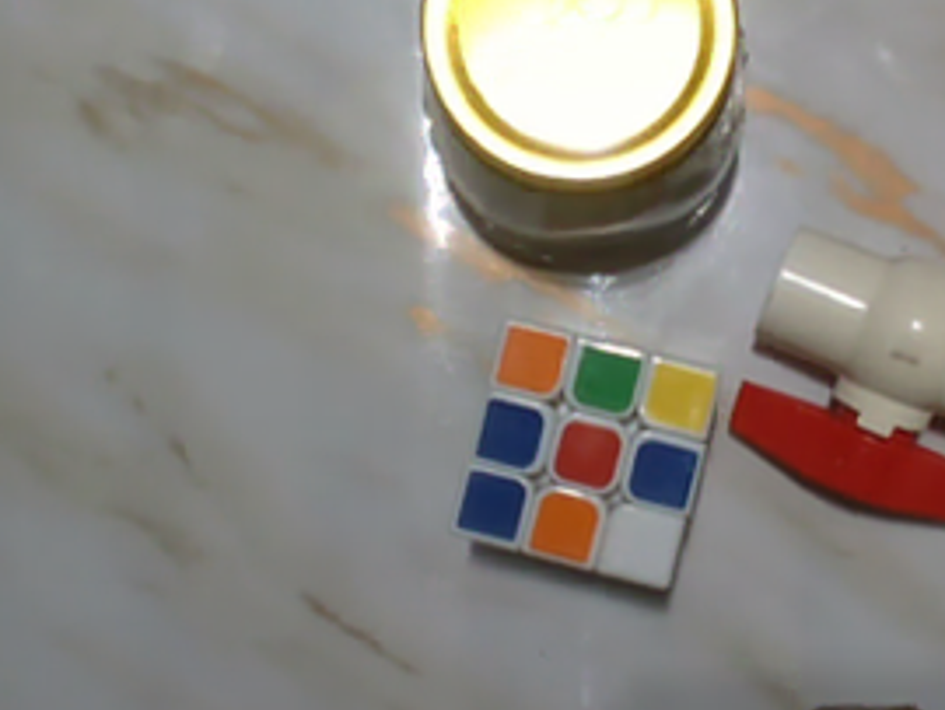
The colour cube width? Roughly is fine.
Something like 5 cm.
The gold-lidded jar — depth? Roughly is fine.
Around 35 cm.
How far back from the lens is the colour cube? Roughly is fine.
Somewhere near 38 cm.
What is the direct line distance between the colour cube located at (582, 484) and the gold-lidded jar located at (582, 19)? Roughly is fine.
That's roughly 11 cm.
